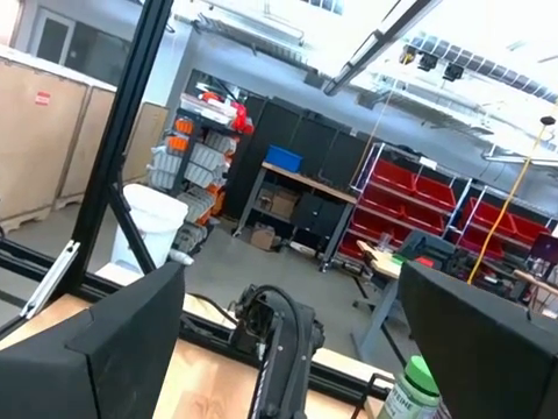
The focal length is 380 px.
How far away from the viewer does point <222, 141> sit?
approximately 282.6 centimetres
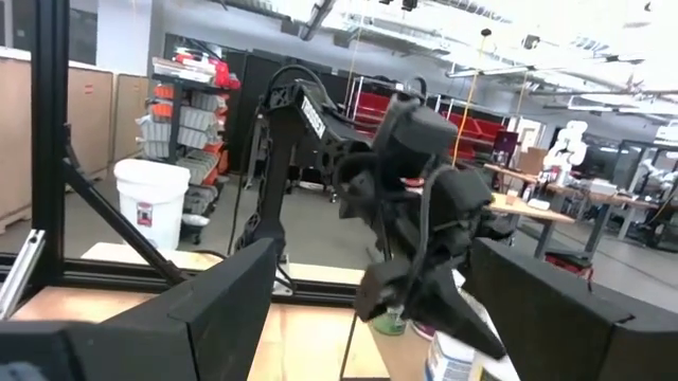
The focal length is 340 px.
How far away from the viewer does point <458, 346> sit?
approximately 33.7 centimetres
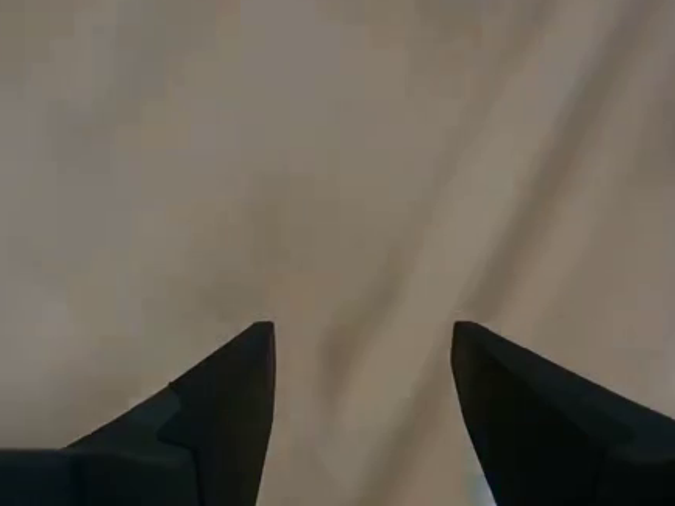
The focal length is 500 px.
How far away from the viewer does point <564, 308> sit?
approximately 30.5 centimetres
